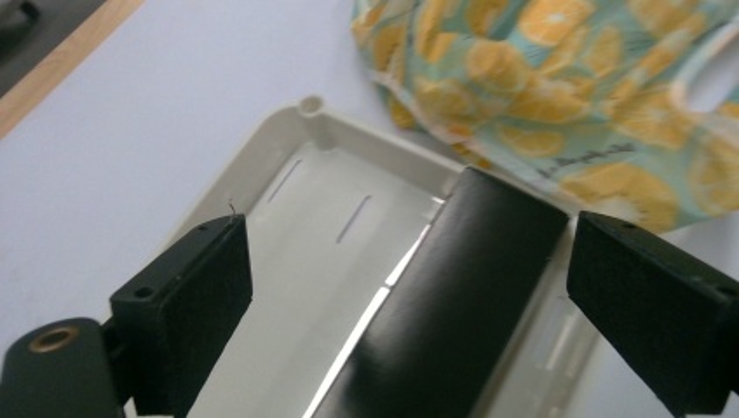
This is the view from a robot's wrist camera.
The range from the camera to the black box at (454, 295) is 5.9 in.
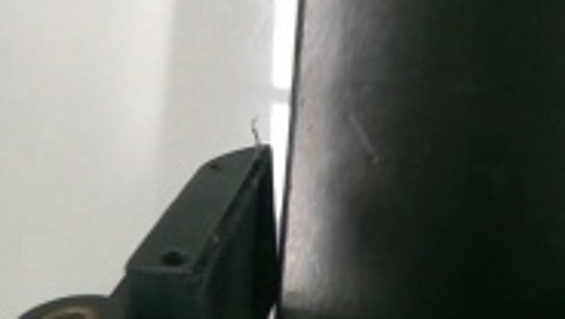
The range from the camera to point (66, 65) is 5.9 in.
